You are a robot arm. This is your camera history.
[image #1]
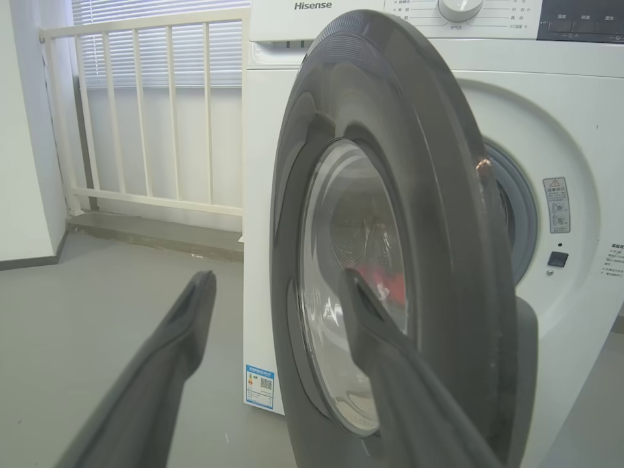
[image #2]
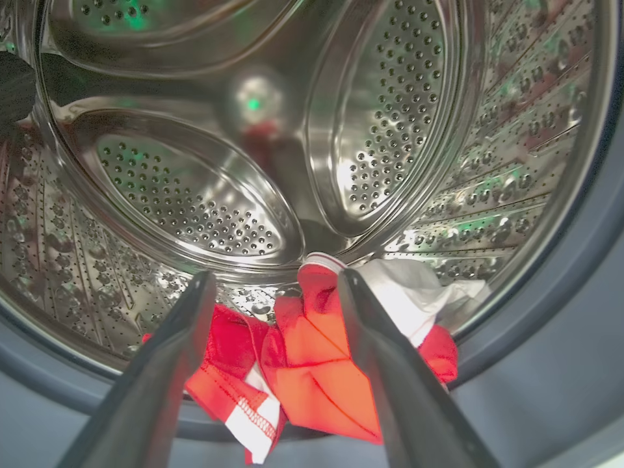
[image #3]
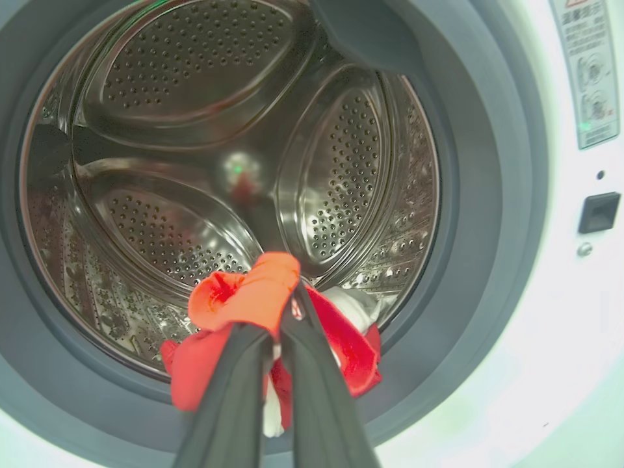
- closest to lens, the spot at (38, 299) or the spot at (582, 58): The spot at (582, 58)
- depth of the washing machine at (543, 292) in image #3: 20.3 centimetres
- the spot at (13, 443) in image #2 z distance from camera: 13.3 centimetres
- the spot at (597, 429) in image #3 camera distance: 24.3 centimetres
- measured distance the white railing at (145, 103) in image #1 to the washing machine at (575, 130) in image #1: 163.1 centimetres
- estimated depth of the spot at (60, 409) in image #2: 16.2 centimetres
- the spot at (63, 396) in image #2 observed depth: 16.9 centimetres
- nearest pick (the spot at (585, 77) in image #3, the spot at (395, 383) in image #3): The spot at (585, 77) in image #3
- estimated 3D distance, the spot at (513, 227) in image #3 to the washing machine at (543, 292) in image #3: 5.8 centimetres
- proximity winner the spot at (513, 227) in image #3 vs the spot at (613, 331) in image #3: The spot at (513, 227) in image #3
